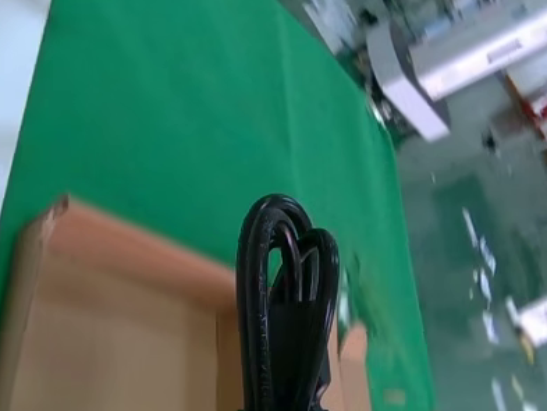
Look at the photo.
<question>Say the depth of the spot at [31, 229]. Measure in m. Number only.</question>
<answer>0.30</answer>
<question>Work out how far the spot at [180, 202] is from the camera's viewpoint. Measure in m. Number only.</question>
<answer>0.44</answer>
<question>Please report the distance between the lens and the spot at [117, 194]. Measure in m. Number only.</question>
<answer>0.39</answer>
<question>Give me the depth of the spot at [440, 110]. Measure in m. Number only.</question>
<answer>3.02</answer>
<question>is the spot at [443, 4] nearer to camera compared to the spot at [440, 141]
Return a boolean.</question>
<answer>False</answer>
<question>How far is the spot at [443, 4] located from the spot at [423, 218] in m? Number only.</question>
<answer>3.05</answer>
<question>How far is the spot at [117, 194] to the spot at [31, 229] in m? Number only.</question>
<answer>0.10</answer>
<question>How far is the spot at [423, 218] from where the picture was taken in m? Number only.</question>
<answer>3.09</answer>
